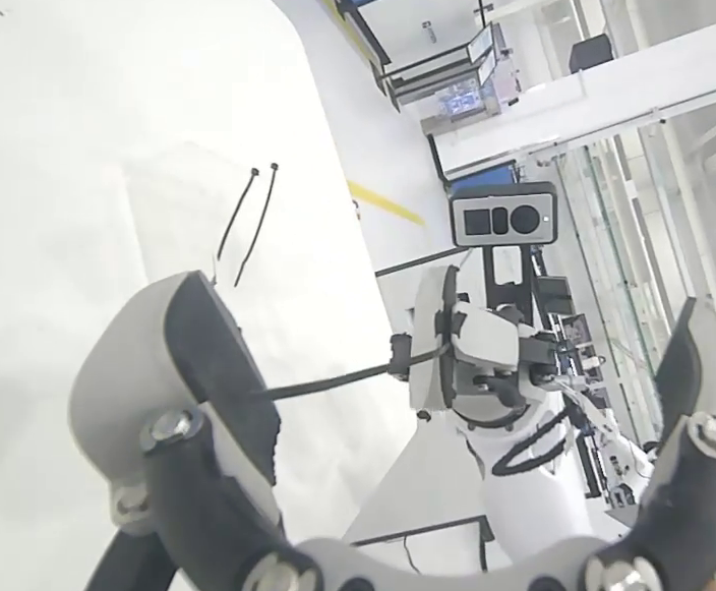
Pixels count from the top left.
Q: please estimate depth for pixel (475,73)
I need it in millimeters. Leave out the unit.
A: 3688
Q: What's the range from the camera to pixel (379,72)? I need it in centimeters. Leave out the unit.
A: 370.7
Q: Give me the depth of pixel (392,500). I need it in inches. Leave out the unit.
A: 57.1
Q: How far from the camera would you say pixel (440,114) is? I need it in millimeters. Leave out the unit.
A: 4161
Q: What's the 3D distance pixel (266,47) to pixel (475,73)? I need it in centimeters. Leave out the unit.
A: 369.1
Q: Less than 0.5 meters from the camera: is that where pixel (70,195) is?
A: Yep.
